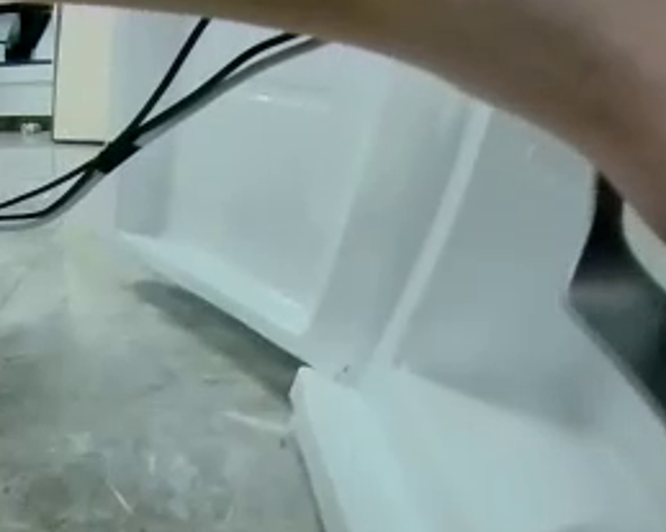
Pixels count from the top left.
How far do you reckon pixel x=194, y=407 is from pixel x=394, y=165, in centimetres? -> 21.3 centimetres
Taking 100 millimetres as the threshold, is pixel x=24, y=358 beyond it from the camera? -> Yes
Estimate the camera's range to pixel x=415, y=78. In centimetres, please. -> 24.3 centimetres
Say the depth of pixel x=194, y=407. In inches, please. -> 10.5 inches
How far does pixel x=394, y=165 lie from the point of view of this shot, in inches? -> 10.0 inches
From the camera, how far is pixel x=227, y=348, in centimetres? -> 35.2 centimetres
